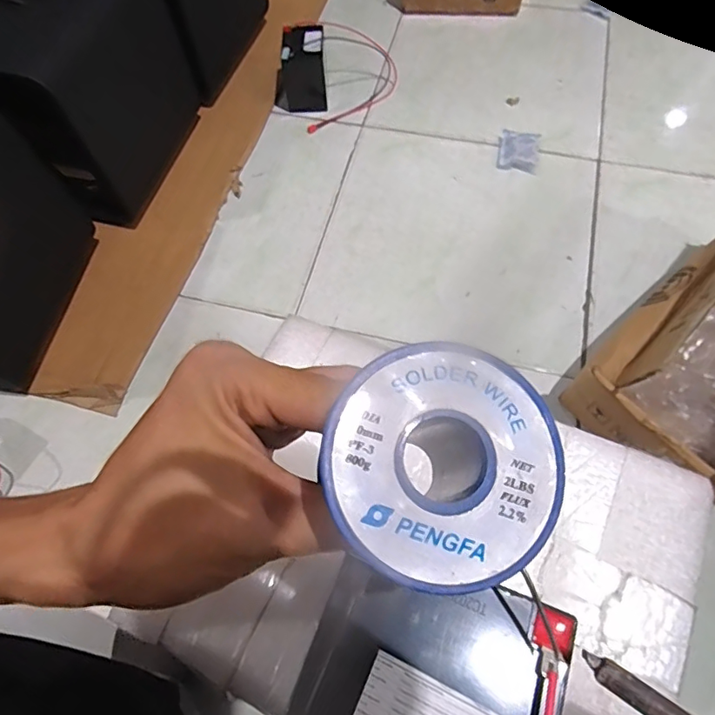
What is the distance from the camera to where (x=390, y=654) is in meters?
0.185

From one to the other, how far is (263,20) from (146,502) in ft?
3.544

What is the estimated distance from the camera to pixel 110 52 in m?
0.666

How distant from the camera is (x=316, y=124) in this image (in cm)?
88.7

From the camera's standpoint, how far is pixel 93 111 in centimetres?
67.8

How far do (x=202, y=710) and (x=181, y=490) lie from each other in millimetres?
474

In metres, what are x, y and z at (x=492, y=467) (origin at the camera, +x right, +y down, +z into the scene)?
(0.036, 0.029, 0.134)

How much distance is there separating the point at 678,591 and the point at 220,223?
2.440ft

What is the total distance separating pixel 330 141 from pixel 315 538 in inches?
32.92

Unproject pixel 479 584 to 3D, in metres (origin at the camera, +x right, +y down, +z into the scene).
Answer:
(0.030, 0.057, 0.126)

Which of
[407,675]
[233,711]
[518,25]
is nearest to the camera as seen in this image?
[407,675]

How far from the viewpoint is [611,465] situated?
0.302 meters

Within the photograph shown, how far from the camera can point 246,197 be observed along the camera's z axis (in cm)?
82.9

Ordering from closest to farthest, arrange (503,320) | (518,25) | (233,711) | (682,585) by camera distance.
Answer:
(682,585) → (233,711) → (503,320) → (518,25)

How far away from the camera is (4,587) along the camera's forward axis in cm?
16.4

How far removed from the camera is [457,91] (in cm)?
89.6

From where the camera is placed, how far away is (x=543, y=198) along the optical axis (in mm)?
789

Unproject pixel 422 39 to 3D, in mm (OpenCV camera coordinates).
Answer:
(124, -607, 965)

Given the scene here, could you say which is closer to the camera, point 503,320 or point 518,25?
point 503,320

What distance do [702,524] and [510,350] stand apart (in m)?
0.410

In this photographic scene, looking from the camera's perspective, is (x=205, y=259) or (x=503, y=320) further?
(x=205, y=259)

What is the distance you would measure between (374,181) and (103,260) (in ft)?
1.443

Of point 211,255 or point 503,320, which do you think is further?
point 211,255
